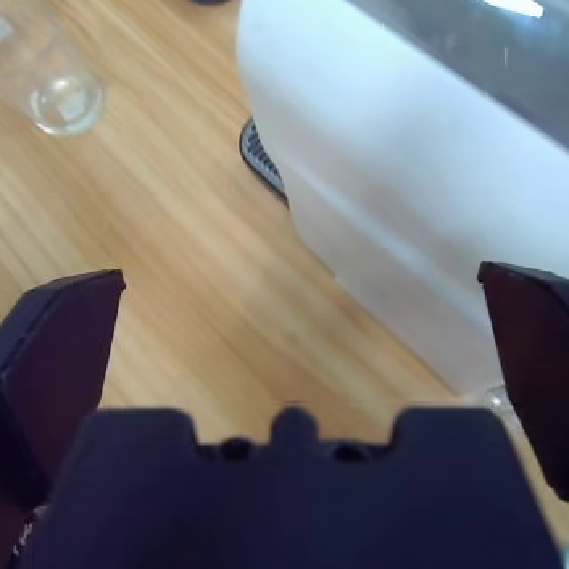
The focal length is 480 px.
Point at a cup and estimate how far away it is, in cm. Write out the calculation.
Pixel: (37, 70)
Opposite edges: (6, 101), (75, 38)
Size in the image = sqrt((75 - 6)^2 + (101 - 38)^2) = 93 px
Actual size: about 8.9 cm
Depth = focal length * actual size / size in the image = 480 * 8.9 / 93 = 45.9 cm
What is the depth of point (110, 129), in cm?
42.9
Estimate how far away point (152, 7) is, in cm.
46.2
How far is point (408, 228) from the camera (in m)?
0.20
